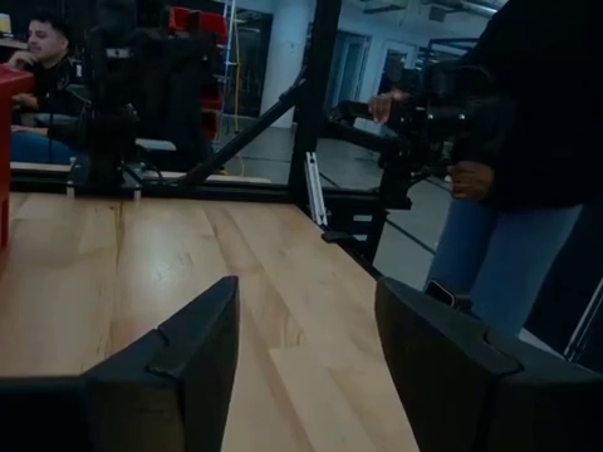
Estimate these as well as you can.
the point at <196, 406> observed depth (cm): 7
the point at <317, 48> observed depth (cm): 74
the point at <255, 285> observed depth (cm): 50
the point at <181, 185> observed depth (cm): 75
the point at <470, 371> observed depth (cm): 7
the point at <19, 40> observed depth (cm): 367
